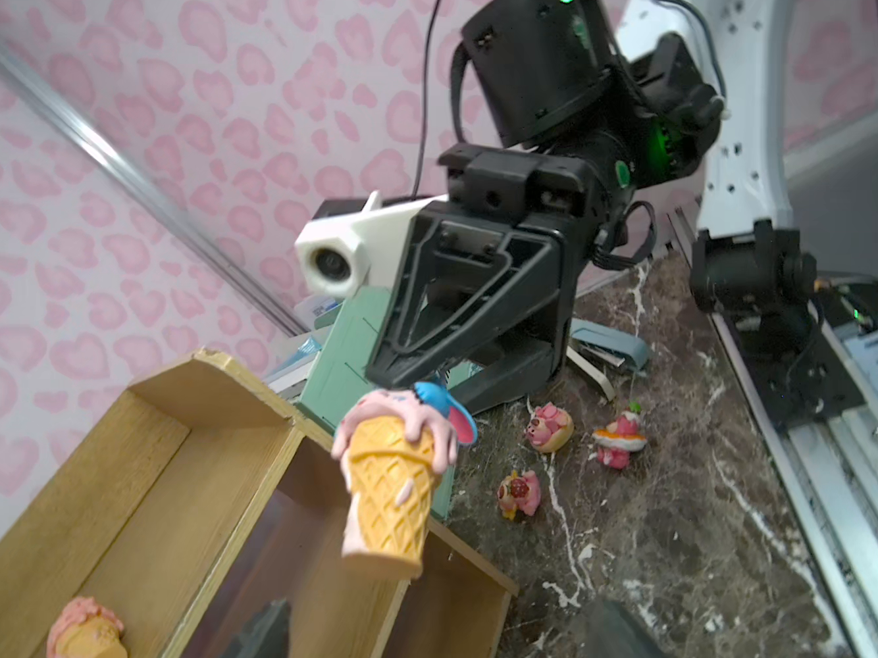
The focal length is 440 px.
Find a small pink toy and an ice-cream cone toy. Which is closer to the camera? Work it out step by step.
Small pink toy: pixel (549, 430), depth ~ 57.1 cm
Ice-cream cone toy: pixel (84, 639), depth ~ 27.3 cm
Comparison: 27.3 < 57.1
Closer to the camera: ice-cream cone toy
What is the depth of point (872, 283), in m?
0.45
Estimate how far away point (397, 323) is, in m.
0.17
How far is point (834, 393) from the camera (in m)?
0.41
